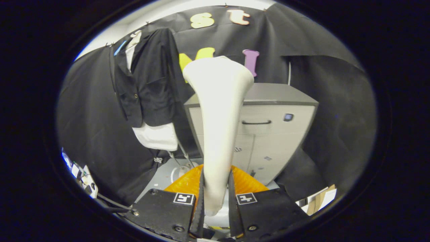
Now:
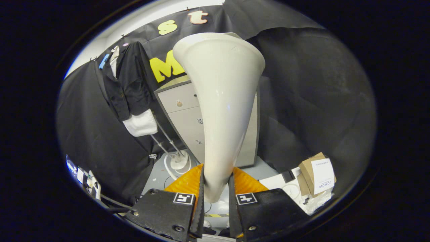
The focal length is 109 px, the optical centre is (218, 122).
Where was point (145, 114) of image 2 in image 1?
[164, 127]
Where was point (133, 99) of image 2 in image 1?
[150, 105]
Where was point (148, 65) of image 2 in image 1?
[177, 61]
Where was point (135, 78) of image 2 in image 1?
[157, 78]
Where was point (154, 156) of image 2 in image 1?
[160, 159]
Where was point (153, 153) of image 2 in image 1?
[159, 157]
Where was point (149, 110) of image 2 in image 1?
[171, 124]
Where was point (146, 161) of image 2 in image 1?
[150, 164]
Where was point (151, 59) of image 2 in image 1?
[180, 54]
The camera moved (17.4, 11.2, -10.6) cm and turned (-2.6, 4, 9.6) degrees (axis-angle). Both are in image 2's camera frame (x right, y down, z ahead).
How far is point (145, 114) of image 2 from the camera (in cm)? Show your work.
Same point in image 1: (164, 127)
Lens distortion: too large to triangulate
Depth by eye ≈ 56.6 cm
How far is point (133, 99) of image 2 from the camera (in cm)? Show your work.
Same point in image 1: (150, 105)
Lens distortion: too large to triangulate
Depth by eye ≈ 50.8 cm
